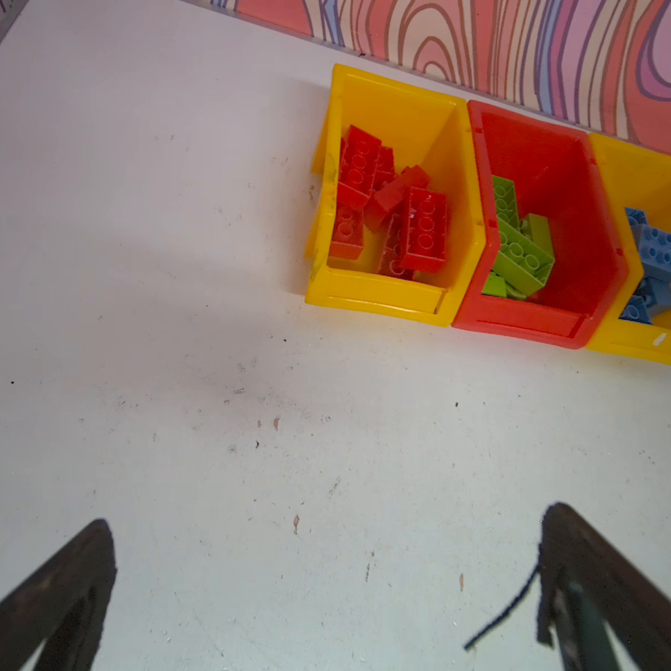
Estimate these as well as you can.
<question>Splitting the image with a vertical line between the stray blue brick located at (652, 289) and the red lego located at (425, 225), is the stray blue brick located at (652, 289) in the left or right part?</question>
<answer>right</answer>
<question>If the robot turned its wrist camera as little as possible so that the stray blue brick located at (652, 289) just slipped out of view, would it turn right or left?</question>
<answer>left</answer>
